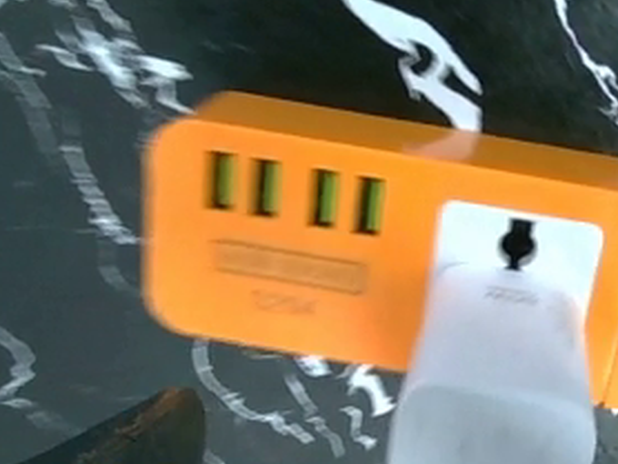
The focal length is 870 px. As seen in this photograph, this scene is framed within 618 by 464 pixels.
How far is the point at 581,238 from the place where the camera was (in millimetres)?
171

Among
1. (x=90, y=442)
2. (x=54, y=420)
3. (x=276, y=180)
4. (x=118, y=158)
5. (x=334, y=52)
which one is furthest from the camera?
(x=54, y=420)

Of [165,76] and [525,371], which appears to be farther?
[165,76]

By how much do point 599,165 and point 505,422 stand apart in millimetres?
80

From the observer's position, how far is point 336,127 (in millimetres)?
188

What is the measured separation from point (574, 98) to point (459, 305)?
0.065 m

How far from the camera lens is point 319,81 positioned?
0.207 metres

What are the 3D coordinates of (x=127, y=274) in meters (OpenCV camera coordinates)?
(-0.046, 0.011, 0.235)

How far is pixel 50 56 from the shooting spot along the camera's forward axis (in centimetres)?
22.2

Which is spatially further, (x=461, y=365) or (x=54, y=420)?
(x=54, y=420)

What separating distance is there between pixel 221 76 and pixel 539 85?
74mm

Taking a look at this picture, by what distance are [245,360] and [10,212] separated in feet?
0.230

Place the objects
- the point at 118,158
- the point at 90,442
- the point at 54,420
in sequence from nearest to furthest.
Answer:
the point at 90,442
the point at 118,158
the point at 54,420

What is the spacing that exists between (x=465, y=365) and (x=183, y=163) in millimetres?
80

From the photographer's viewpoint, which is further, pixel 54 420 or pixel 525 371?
pixel 54 420

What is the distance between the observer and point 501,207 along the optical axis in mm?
173

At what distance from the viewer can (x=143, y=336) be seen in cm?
23.9

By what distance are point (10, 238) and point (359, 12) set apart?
0.357 ft

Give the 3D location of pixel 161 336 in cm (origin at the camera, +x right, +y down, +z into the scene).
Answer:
(-3.8, 2.8, 23.8)

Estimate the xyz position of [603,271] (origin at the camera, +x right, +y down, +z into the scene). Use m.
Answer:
(0.060, 0.008, 0.172)

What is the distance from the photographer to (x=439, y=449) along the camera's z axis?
13.1 cm

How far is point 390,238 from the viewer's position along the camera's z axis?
0.181m

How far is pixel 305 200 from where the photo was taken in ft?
0.600
